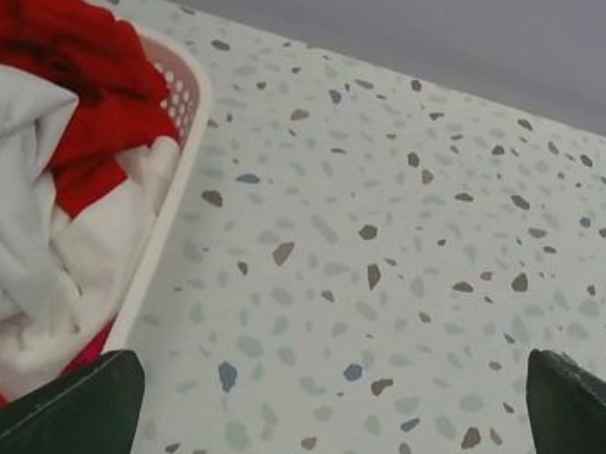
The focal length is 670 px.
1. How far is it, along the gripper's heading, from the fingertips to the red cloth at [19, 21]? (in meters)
0.294 m.
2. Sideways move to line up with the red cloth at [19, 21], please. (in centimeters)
Left: 20.2 cm.
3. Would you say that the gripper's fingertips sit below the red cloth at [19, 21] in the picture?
Yes.
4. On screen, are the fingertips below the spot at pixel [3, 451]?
No.
